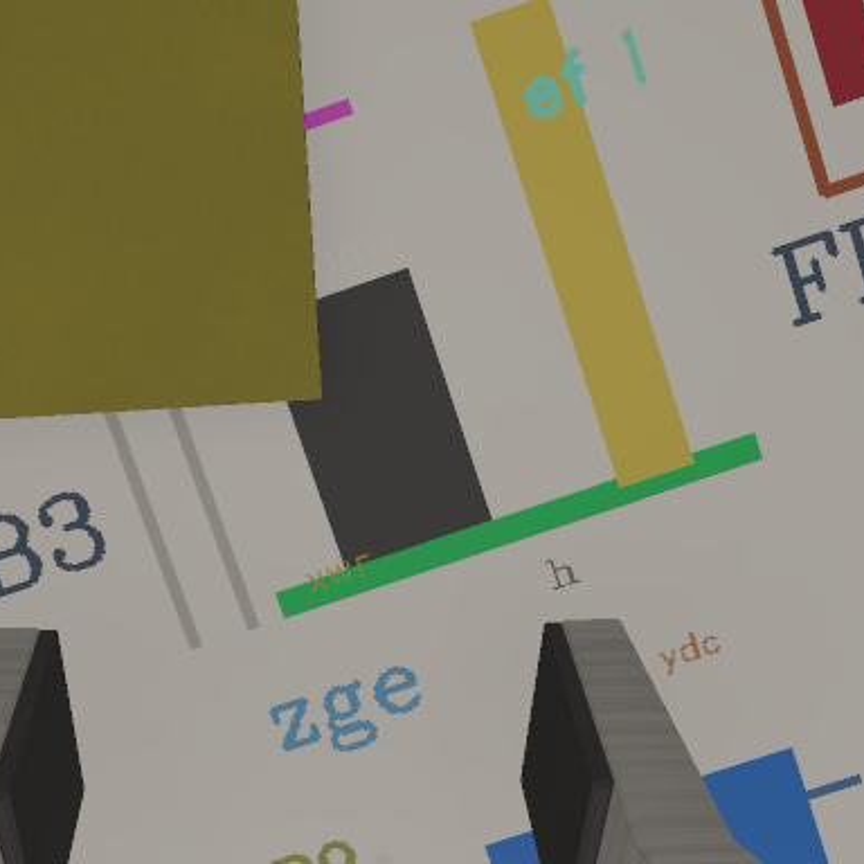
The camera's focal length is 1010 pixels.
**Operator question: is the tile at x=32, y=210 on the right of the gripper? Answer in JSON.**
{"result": false}

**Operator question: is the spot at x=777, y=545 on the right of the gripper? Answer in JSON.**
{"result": true}

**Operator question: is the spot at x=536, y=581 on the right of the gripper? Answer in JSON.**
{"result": true}

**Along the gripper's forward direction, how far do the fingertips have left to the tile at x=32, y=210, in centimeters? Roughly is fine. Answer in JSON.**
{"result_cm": 4}

